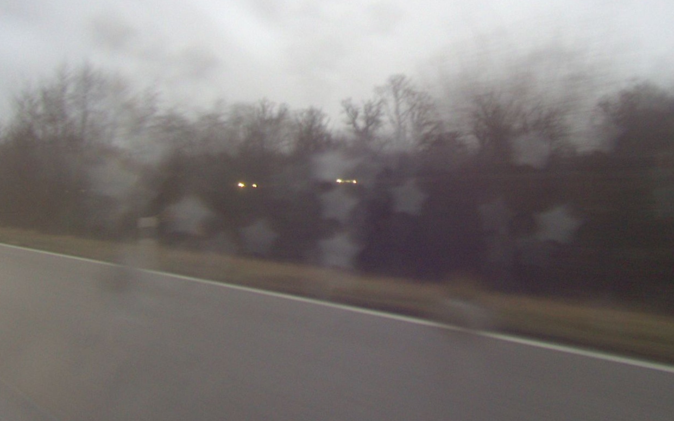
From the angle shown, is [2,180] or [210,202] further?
[2,180]

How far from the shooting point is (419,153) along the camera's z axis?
14.7 meters

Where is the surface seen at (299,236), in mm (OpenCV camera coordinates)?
(-1024, 696, 15250)

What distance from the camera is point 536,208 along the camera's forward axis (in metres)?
10.1

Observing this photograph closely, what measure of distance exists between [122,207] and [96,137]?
343 inches

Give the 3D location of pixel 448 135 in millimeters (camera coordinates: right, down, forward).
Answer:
(3024, -1968, 14459)

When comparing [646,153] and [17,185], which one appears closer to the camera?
[646,153]

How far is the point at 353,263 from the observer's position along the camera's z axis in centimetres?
1318

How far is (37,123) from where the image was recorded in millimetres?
31296

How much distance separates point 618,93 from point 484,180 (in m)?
3.94

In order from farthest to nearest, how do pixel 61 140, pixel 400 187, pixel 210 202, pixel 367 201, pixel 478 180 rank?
1. pixel 61 140
2. pixel 210 202
3. pixel 367 201
4. pixel 400 187
5. pixel 478 180

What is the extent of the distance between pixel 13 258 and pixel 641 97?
14.6 meters

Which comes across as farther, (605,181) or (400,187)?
(400,187)

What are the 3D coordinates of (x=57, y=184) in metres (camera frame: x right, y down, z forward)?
(-13.80, -1.28, 27.79)

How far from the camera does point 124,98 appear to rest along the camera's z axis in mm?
32977

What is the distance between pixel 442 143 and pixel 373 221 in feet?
8.68

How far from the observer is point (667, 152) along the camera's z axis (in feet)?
32.7

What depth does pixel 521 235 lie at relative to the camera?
11959mm

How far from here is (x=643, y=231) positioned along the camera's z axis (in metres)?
9.45

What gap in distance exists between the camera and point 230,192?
1780 cm

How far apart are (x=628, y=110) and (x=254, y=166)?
35.7 ft

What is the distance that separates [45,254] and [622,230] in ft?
44.2

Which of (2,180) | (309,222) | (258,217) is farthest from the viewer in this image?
(2,180)
